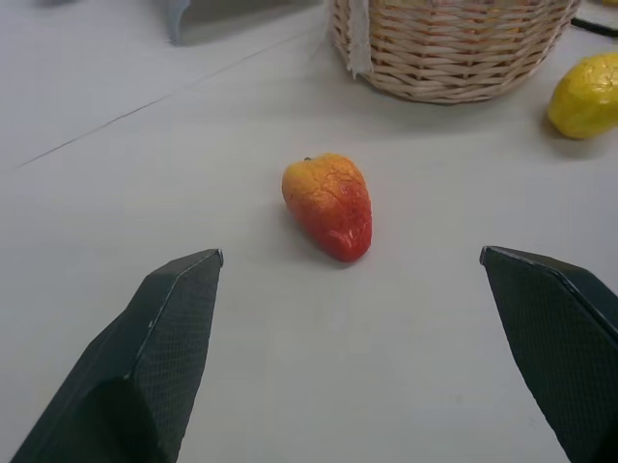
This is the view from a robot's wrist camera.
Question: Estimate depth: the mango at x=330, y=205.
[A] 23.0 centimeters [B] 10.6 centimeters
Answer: [A] 23.0 centimeters

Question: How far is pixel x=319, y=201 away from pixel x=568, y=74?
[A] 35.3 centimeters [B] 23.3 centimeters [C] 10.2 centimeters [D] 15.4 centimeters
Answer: [B] 23.3 centimeters

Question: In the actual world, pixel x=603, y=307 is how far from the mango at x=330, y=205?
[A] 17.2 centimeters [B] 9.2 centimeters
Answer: [A] 17.2 centimeters

